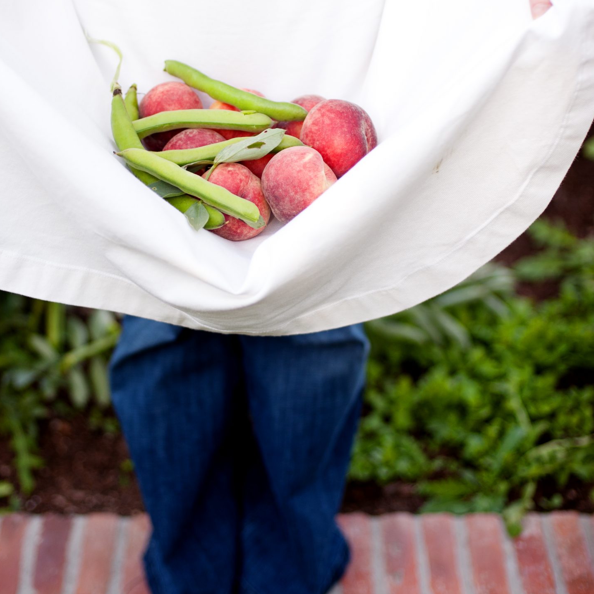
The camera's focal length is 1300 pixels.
Between the peach @ 339,133 and the spot at 21,497, the one that lies farther from the camera is the spot at 21,497.
The green bean pod @ 216,149 is at a depth of 1.2 metres.
Between the spot at 288,386 and the spot at 420,210, the nearer to the camera turns out to be the spot at 420,210.
The vector from the green bean pod @ 216,149 to the peach @ 339,133 has a length of 0.1 metres.
In camera coordinates, the spot at 32,25 has a depth of 1.3 metres.
Measured point to point, the spot at 32,25 and the spot at 420,210 are 0.4 metres apart.
